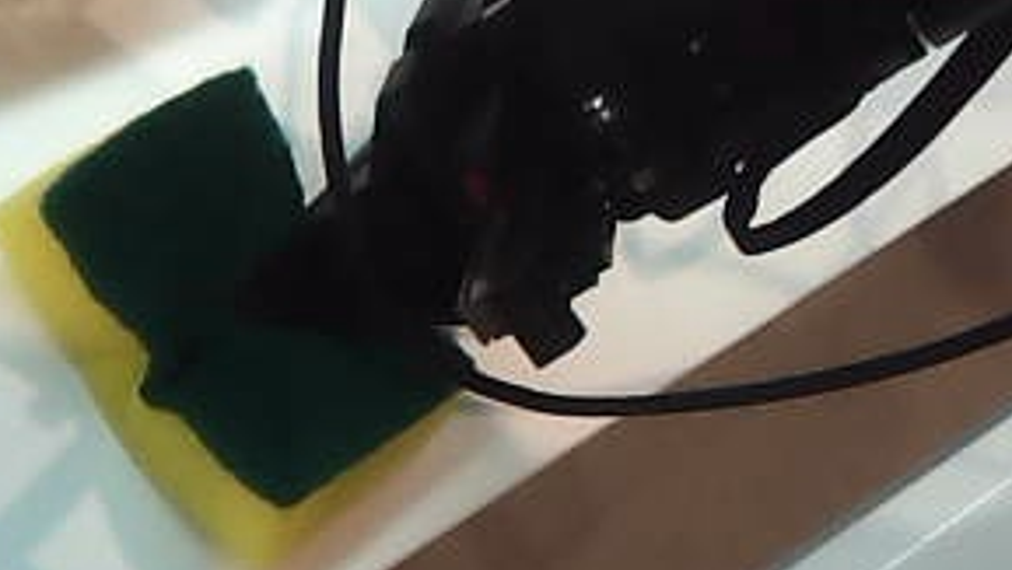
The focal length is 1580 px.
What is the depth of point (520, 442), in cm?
40.6
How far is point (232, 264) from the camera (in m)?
0.35
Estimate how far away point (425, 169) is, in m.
0.32
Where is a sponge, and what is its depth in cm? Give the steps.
Position in the image: (264, 424)
Edges: (110, 141), (341, 504)
Span in the image = √((341 - 110)² + (504 - 141)²) = 430 px
True span ≈ 10.1 cm
Depth = focal length × true span / span in the image = 1580 × 10.1 / 430 = 37.1 cm
